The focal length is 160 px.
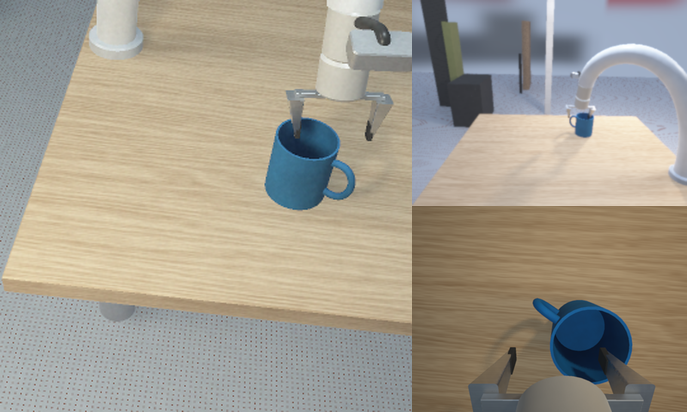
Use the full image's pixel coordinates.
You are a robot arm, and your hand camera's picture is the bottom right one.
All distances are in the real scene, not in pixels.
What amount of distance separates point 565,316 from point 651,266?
17.1 centimetres

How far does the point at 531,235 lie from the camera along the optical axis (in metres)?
0.245

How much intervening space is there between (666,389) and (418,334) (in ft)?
1.377

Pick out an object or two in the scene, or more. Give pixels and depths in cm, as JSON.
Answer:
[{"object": "mug", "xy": [584, 337], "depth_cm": 25.7}]

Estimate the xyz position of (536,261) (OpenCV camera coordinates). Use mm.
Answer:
(-20, -72, 249)

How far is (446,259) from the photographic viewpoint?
0.837 ft

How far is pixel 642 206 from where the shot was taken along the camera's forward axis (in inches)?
9.17

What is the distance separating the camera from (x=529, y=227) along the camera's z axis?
0.244 meters

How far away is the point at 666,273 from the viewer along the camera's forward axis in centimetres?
24.3

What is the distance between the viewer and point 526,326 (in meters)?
0.263

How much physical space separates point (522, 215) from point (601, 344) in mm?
224

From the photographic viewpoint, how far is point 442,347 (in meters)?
0.275

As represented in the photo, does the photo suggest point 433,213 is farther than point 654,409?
No

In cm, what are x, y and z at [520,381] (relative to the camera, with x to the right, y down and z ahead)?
(-4.8, 12.2, 27.6)

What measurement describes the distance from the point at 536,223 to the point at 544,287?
0.313ft

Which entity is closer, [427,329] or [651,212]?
[651,212]

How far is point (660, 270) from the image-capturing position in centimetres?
24.3
